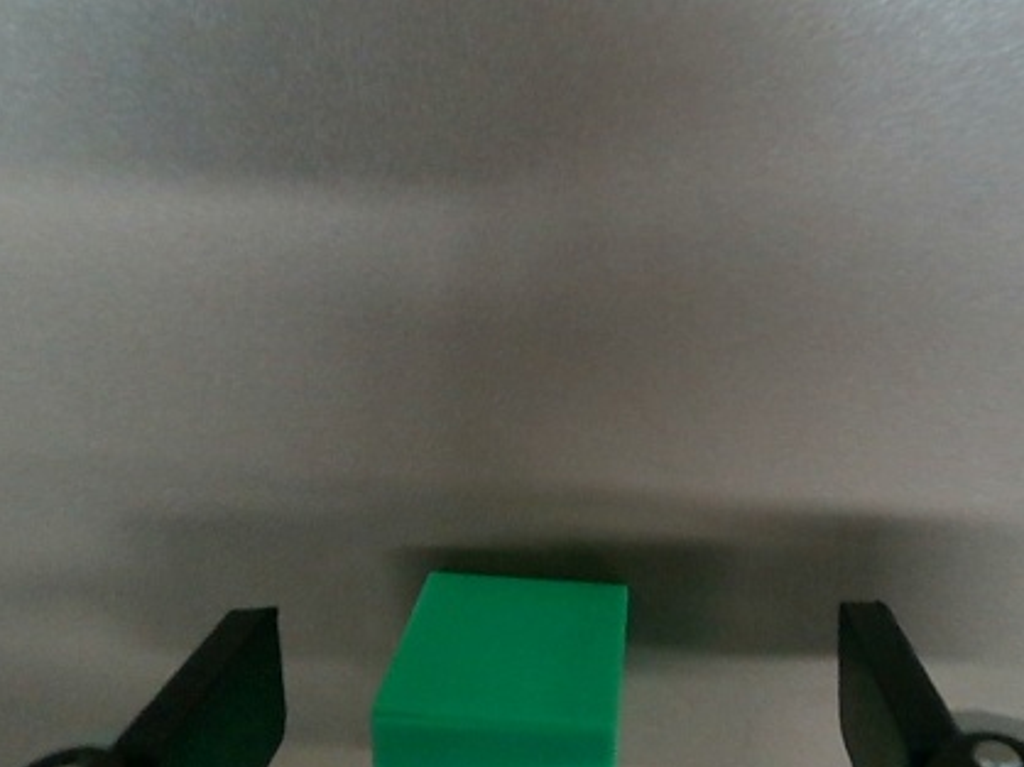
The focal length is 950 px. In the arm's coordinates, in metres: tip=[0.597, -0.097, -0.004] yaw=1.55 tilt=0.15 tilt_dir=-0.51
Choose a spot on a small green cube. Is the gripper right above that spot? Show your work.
Small green cube: pixel (500, 716)
Spot straight below the gripper: (560, 621)
Offset right in the picture ≈ -0.004 m
Offset up in the picture ≈ 0.007 m (as if seen from straight overhead; perspective puts the point's pixel below the landing spot)
Picture right, in the arm's axes = (cos(yaw), sin(yaw)) = (cos(1.55), sin(1.55)) = (0.021, 1.000)
Picture up, in the arm's axes = (-sin(yaw), cos(yaw)) = (-1.000, 0.021)
Move = offset right * picture right + offset up * picture up = -0.004 * (0.021, 1.000) + 0.007 * (-1.000, 0.021) = (-0.007, -0.004) m
Goal = tip + move = (0.597, -0.097) + (-0.007, -0.004) = (0.590, -0.101) m
Distance to move = sqrt((-0.007)^2 + (-0.004)^2) = 0.008 m
Lined up (within 0.02 m)? 0.008 < 0.02, so yes
